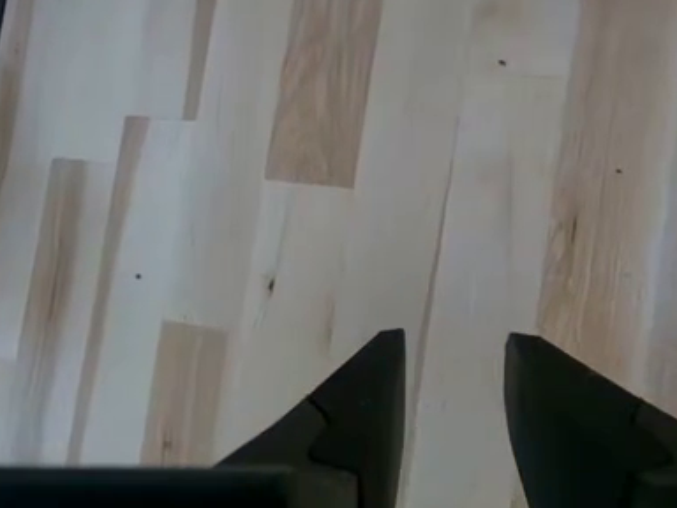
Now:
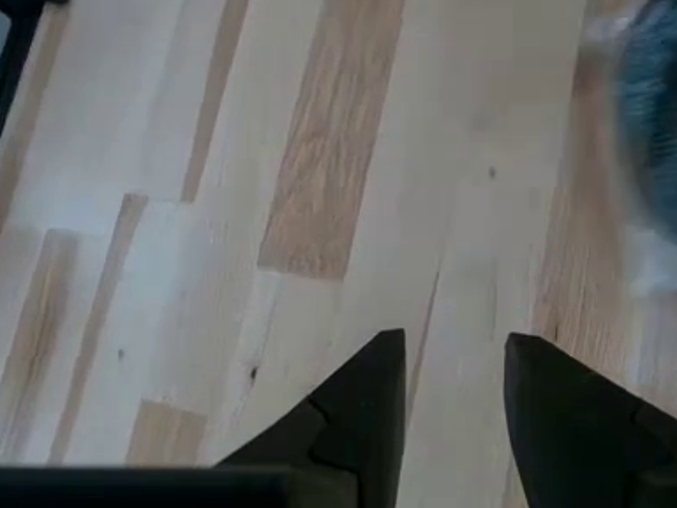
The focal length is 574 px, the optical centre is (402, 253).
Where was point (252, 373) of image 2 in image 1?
[270, 285]
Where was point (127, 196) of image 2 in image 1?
[128, 119]
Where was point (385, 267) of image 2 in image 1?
[395, 170]
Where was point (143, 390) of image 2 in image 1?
[163, 311]
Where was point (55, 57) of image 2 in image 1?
out of view
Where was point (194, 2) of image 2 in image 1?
out of view
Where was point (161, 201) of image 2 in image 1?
[162, 121]
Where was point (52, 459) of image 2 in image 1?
[83, 381]
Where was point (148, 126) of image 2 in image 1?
[142, 43]
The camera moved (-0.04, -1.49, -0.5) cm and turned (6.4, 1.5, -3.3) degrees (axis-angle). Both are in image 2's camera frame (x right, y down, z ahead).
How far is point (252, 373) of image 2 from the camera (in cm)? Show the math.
Same point in image 1: (270, 285)
Lens distortion: small
Without the rotation = (270, 285) rotated by (-6.4, -1.5, 3.3) degrees = (249, 342)
Parallax in y = 342 − 373 = -31 px
Pixels from centre = 342 − 253 = 89 px
Depth = (focal length × move down − pixels from centre × move ahead) / parallax = (574 × (-1.49) − 89 × (-0.5)) / (-31) = (-855.26 − (-44.5)) / (-31) = -810.76 / (-31) = 26.2 cm
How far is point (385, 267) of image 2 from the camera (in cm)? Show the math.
Same point in image 1: (395, 170)
Lens distortion: small
Without the rotation = (395, 170) rotated by (-6.4, -1.5, 3.3) degrees = (383, 234)
Parallax in y = 234 − 267 = -33 px
Pixels from centre = 234 − 253 = -19 px
Depth = (focal length × move down − pixels from centre × move ahead) / parallax = (574 × (-1.49) − (-19) × (-0.5)) / (-33) = (-855.26 − 9.5) / (-33) = -864.76 / (-33) = 26.2 cm
